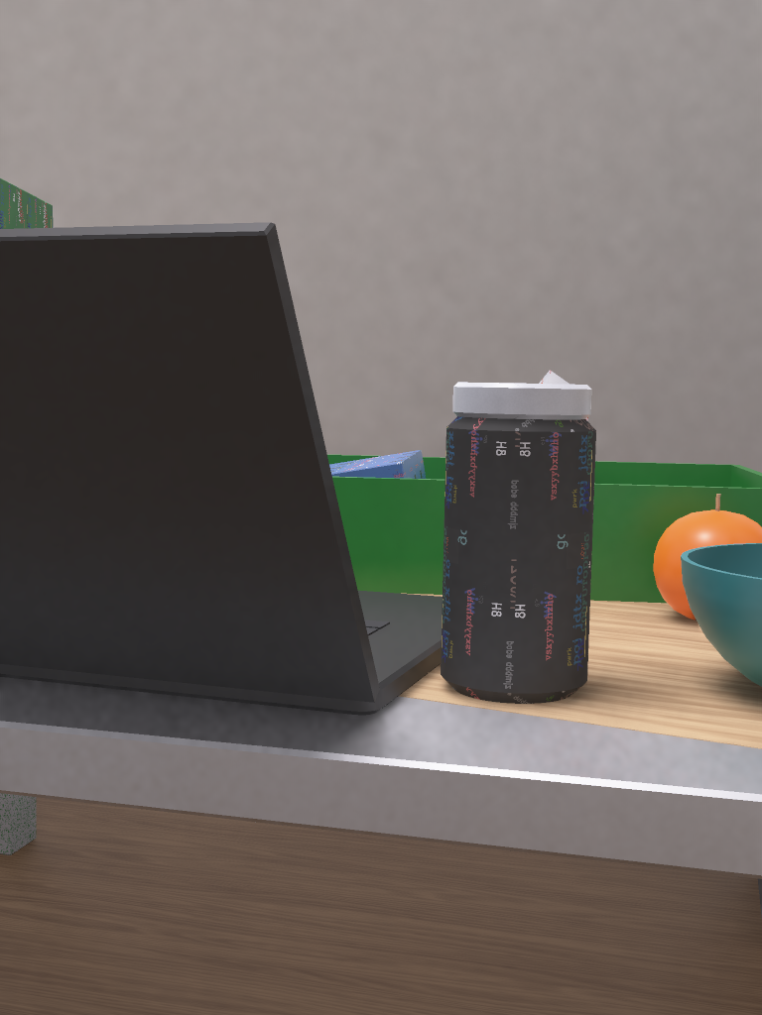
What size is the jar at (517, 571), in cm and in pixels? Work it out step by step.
Real size ≈ 13.6 cm
Edge pixels: (514, 703), (522, 384)
Apparent size = √((522 − 514)² + (703 − 384)²) = 319 px
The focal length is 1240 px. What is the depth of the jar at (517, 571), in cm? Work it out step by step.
Depth = focal length × real size ÷ apparent size = 1240 × 13.6 ÷ 319 = 52.9 cm
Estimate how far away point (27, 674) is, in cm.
55.8
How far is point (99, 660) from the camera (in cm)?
54.0
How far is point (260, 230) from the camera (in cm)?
38.3
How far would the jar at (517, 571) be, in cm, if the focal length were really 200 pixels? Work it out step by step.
Depth = focal length × real size ÷ apparent size = 200 × 13.6 ÷ 319 = 8.5 cm
